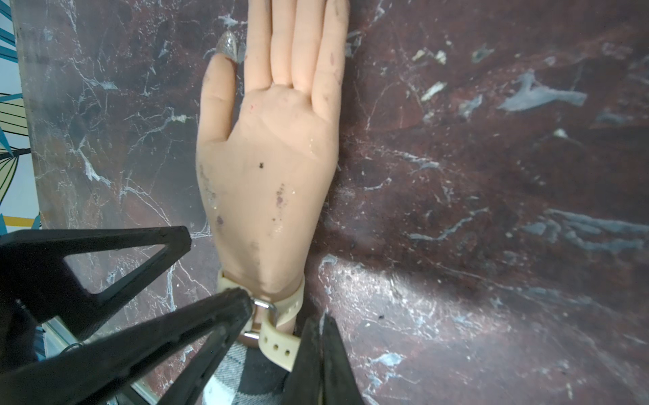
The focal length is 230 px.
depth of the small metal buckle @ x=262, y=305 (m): 0.11
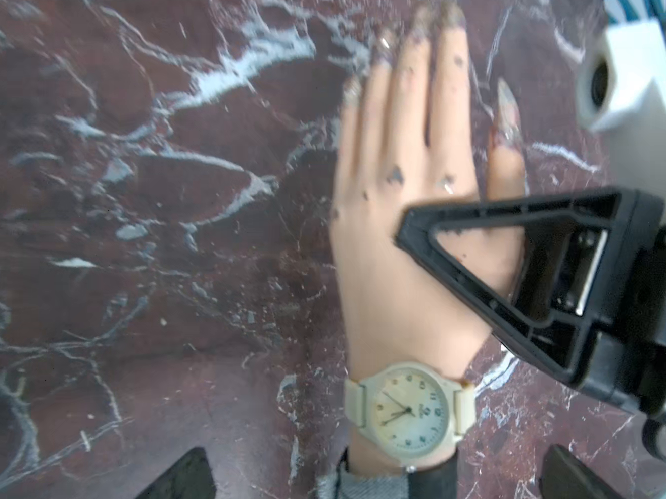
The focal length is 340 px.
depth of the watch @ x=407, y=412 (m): 0.13
